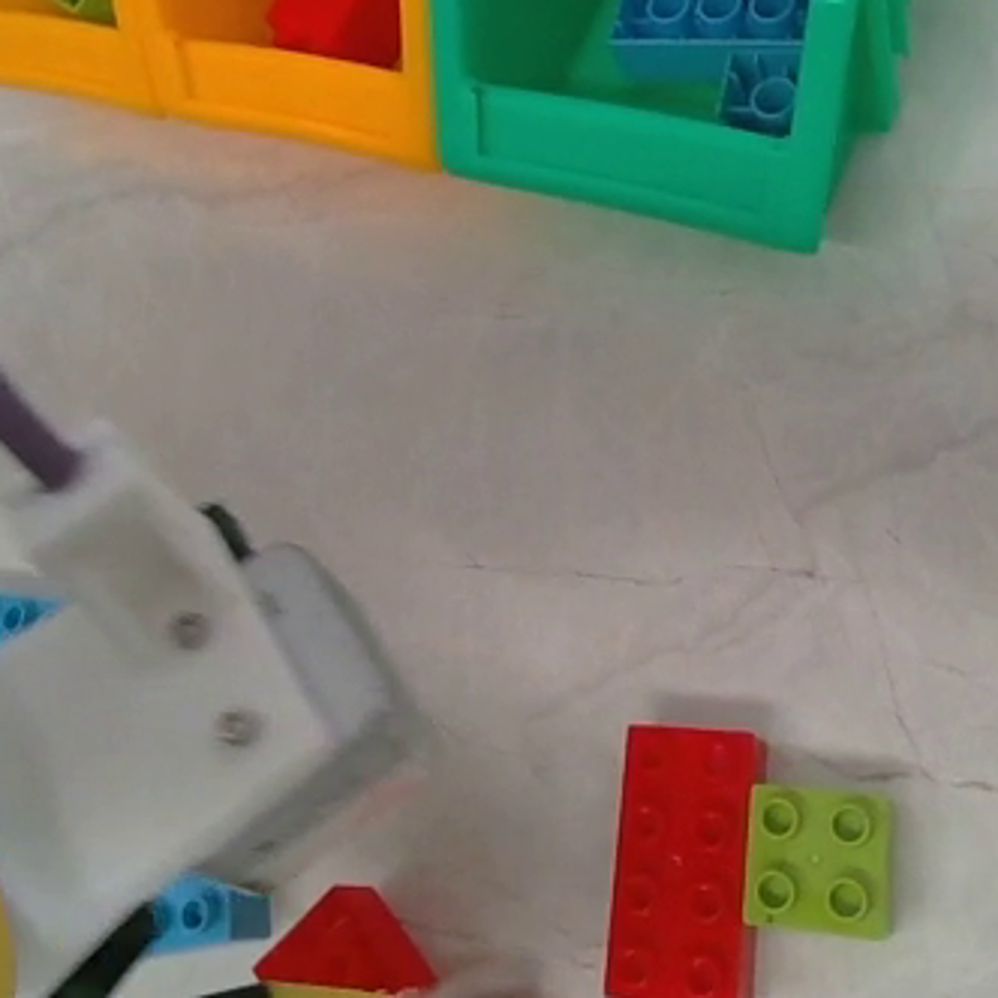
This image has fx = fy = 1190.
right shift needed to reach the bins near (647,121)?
Yes
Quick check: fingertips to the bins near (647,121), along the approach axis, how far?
10.2 in forward.
